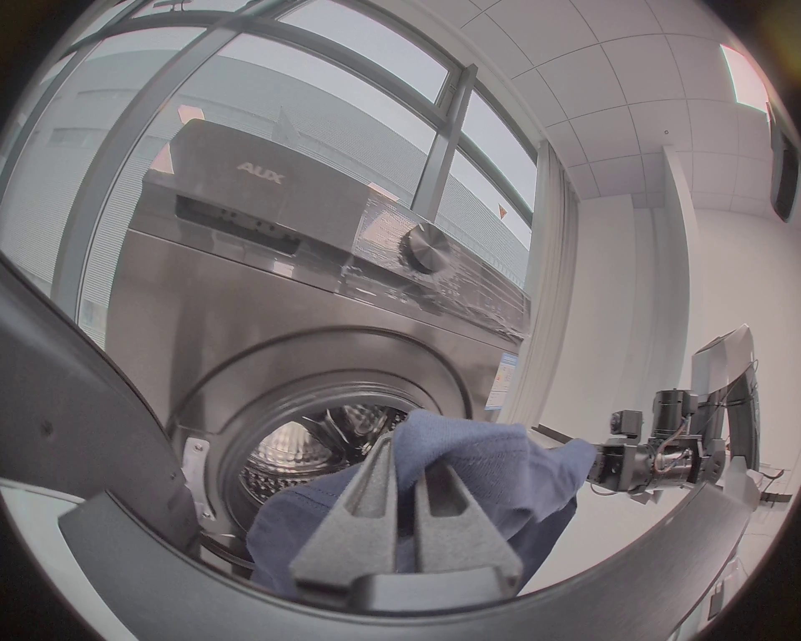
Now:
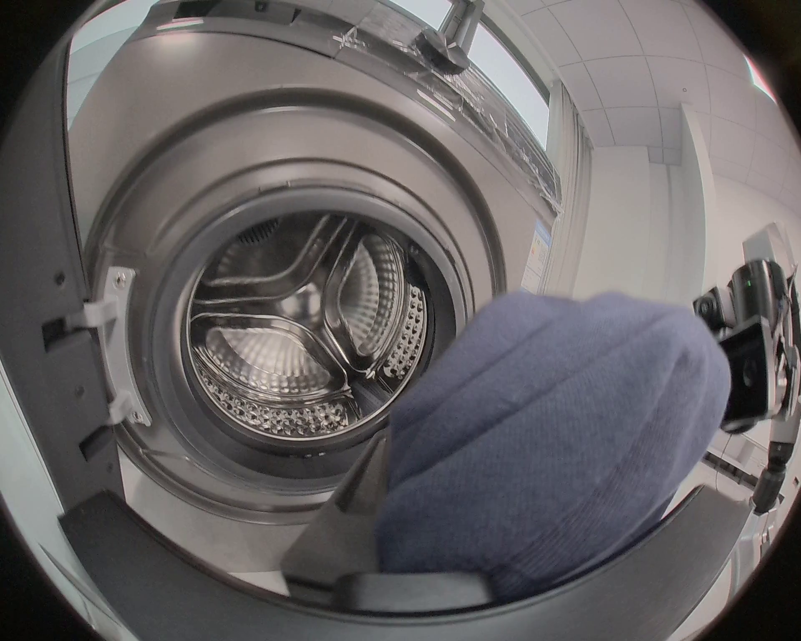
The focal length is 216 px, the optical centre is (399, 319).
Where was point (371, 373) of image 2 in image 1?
[366, 450]
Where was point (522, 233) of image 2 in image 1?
[487, 370]
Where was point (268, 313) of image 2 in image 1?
hidden
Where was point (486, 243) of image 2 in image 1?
[454, 390]
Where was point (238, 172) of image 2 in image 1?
[276, 387]
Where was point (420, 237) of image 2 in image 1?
[400, 406]
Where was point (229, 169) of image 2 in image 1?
[270, 384]
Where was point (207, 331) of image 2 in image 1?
hidden
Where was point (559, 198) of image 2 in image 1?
[527, 324]
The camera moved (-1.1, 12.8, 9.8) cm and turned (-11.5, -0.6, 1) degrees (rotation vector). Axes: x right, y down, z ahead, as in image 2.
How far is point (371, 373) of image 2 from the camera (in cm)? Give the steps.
Same point in image 1: (366, 450)
Lens distortion: too large to triangulate
Depth by eye: about 55.4 cm
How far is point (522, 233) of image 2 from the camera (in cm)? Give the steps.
Same point in image 1: (487, 370)
Lens distortion: too large to triangulate
Depth by eye: about 25.1 cm
